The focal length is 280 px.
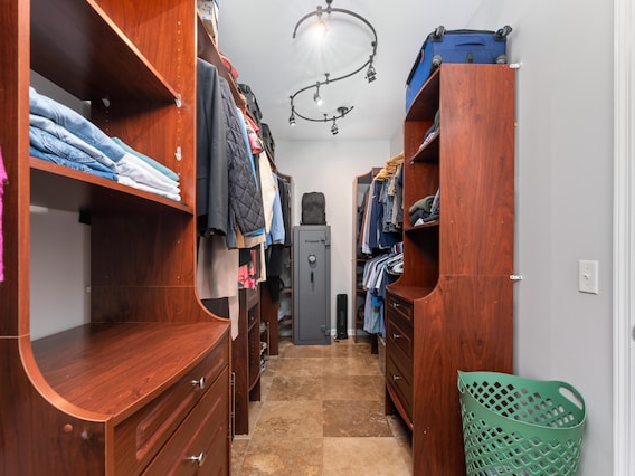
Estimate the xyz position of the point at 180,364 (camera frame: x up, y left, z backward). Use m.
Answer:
(-0.28, 0.31, -0.63)

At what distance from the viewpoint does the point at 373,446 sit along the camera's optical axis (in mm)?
1586

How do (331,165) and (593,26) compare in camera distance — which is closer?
(593,26)

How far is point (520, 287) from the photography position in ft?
4.12

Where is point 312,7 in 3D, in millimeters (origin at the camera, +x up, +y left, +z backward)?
(1353, 30, -1639)

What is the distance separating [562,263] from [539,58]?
0.85m

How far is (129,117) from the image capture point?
953mm

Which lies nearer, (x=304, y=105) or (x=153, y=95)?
(x=153, y=95)

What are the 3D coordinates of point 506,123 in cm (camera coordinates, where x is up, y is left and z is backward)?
(52, -87, -128)

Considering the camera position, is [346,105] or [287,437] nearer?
[287,437]

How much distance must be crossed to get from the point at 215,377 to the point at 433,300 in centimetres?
95

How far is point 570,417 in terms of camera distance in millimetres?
1010

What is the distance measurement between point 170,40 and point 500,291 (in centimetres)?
166

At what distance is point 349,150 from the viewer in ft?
12.0

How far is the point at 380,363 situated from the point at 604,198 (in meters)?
2.08

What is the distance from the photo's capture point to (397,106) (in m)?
2.76

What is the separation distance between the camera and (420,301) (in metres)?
1.27

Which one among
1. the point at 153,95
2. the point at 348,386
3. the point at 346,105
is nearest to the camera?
the point at 153,95

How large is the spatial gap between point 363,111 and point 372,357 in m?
2.51

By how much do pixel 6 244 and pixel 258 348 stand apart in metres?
1.83

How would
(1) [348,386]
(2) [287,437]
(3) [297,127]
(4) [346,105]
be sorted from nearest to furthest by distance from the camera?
1. (2) [287,437]
2. (1) [348,386]
3. (4) [346,105]
4. (3) [297,127]

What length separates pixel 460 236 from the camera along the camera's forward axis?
128 centimetres

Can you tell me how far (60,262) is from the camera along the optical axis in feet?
2.93
